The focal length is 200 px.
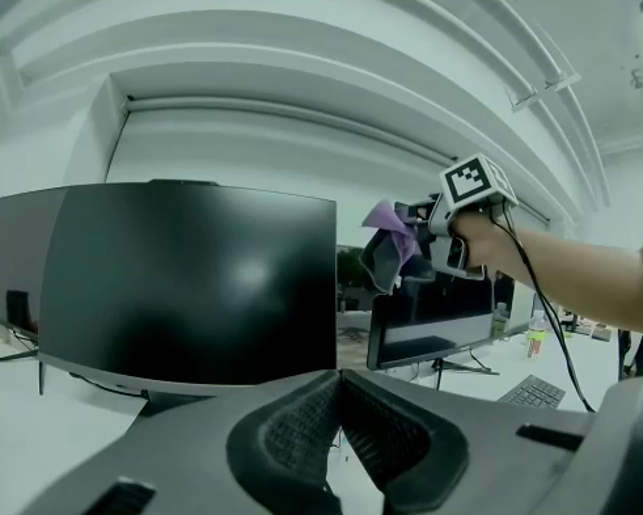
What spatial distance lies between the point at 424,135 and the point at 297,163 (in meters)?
0.69

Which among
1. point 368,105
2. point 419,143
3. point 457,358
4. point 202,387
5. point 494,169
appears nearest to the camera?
point 494,169

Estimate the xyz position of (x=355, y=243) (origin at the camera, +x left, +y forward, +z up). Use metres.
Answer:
(-0.149, 0.861, 0.065)

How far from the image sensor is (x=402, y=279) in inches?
16.20

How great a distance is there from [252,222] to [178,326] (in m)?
0.20

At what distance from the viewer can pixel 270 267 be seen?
1.019 feet

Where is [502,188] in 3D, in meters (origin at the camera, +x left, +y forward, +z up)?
(-0.206, 0.172, 0.086)

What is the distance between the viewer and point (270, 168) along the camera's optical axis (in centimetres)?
79.0

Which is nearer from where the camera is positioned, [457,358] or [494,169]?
[494,169]

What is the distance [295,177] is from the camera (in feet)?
2.67

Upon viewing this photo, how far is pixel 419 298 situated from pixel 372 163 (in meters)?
0.74

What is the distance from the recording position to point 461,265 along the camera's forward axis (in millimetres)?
219

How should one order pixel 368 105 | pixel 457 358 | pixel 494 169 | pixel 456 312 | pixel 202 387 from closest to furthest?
pixel 494 169, pixel 202 387, pixel 456 312, pixel 457 358, pixel 368 105

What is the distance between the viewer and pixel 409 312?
420 mm

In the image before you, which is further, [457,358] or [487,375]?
[457,358]

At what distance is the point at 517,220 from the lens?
123.5 cm

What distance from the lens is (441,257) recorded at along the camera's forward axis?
23.3cm

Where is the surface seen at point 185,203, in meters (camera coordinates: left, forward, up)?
(0.221, 0.289, 0.089)

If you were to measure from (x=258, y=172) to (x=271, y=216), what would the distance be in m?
0.56

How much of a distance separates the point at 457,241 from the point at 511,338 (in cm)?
115.7

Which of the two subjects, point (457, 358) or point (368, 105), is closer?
point (457, 358)

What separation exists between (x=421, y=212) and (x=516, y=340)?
45.90 inches

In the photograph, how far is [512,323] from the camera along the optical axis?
3.791 ft
